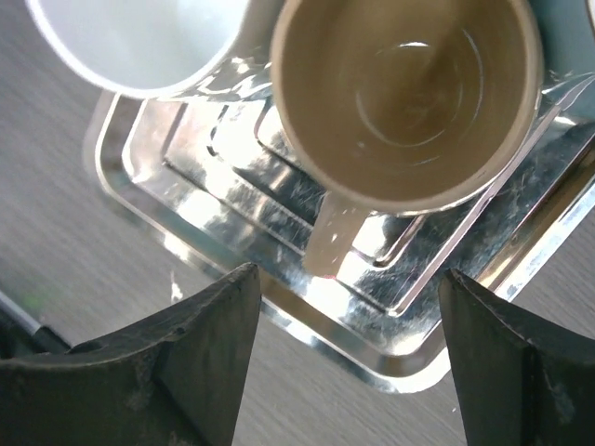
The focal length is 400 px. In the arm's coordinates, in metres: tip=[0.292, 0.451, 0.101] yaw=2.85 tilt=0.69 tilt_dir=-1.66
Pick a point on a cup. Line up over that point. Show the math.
Cup: pixel (171, 50)
Where the gripper would land: (376, 229)
Error right in the picture ≈ -0.101 m
Error up in the picture ≈ 0.095 m
Picture right, in the arm's axes = (cos(yaw), sin(yaw)) = (cos(2.85), sin(2.85)) = (-0.958, 0.287)
Picture up, in the arm's axes = (-sin(yaw), cos(yaw)) = (-0.287, -0.958)
Move = error right × picture right + error up × picture up = -0.101 × (-0.958, 0.287) + 0.095 × (-0.287, -0.958) = (0.069, -0.120) m
New position = tip + move = (0.292, 0.451) + (0.069, -0.120) = (0.361, 0.331) m
Distance to move = √(0.069² + (-0.120)²) = 0.138 m
Lined up before the move (within 0.02 m)? 0.138 ≥ 0.02, so no
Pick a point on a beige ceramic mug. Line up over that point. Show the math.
Beige ceramic mug: pixel (406, 76)
Where the gripper would land: (376, 229)
Error right in the picture ≈ 0.016 m
Error up in the picture ≈ 0.082 m
Picture right, in the arm's axes = (cos(yaw), sin(yaw)) = (cos(2.85), sin(2.85)) = (-0.958, 0.287)
Picture up, in the arm's axes = (-sin(yaw), cos(yaw)) = (-0.287, -0.958)
Move = error right × picture right + error up × picture up = 0.016 × (-0.958, 0.287) + 0.082 × (-0.287, -0.958) = (-0.039, -0.074) m
New position = tip + move = (0.292, 0.451) + (-0.039, -0.074) = (0.253, 0.377) m
Distance to move = √((-0.039)² + (-0.074)²) = 0.084 m
Lined up before the move (within 0.02 m)? 0.084 ≥ 0.02, so no
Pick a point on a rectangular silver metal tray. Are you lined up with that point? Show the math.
Rectangular silver metal tray: pixel (192, 164)
Where the gripper would land: (376, 229)
Error right in the picture ≈ -0.112 m
Error up in the picture ≈ 0.037 m
Picture right, in the arm's axes = (cos(yaw), sin(yaw)) = (cos(2.85), sin(2.85)) = (-0.958, 0.287)
Picture up, in the arm's axes = (-sin(yaw), cos(yaw)) = (-0.287, -0.958)
Move = error right × picture right + error up × picture up = -0.112 × (-0.958, 0.287) + 0.037 × (-0.287, -0.958) = (0.097, -0.068) m
New position = tip + move = (0.292, 0.451) + (0.097, -0.068) = (0.389, 0.383) m
Distance to move = √(0.097² + (-0.068)²) = 0.118 m
Lined up (within 0.02 m)? 0.118 ≥ 0.02, so no
